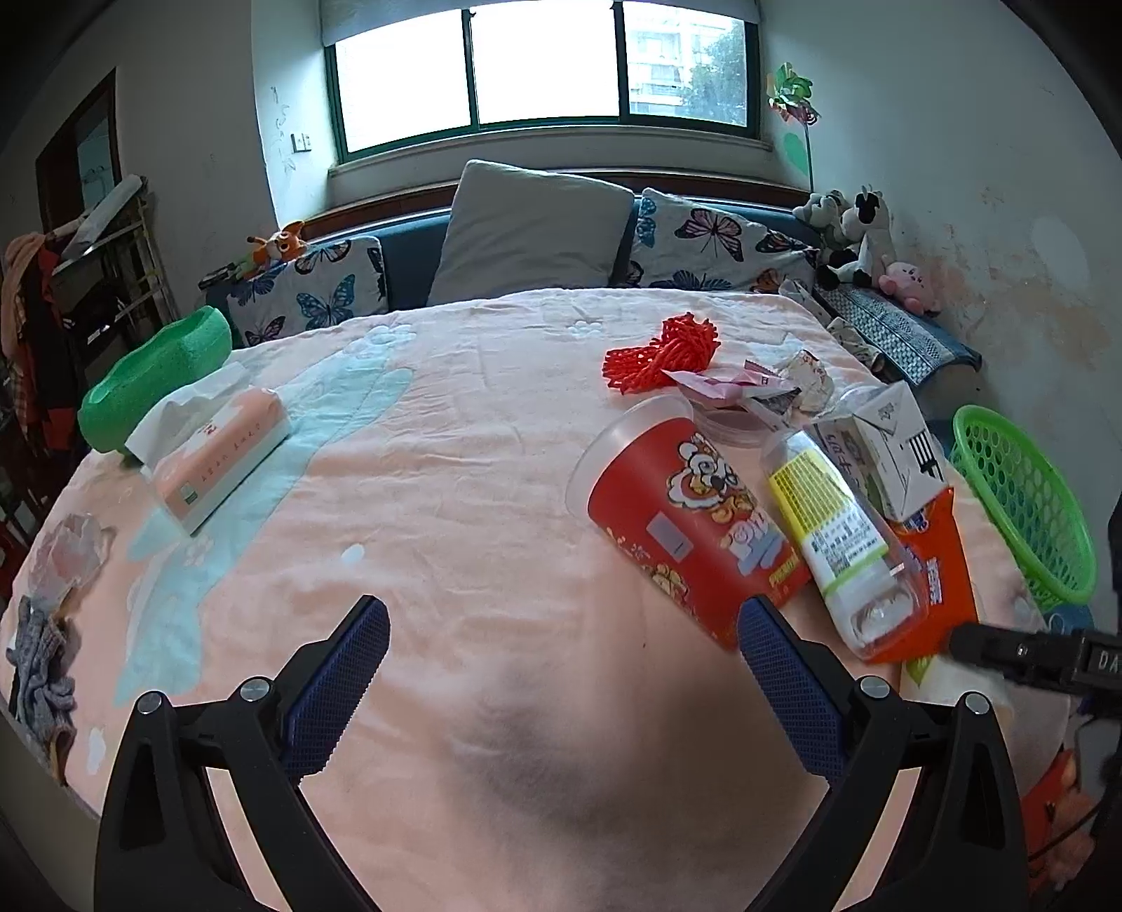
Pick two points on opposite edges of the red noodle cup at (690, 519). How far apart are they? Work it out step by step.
Real size ≈ 6.6 cm
Edge pixels: (638, 567), (738, 477)
Apparent size = √((738 - 638)² + (567 - 477)²) = 135 px
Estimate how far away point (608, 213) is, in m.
1.05
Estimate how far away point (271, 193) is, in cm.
102.1
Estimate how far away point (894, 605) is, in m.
0.14
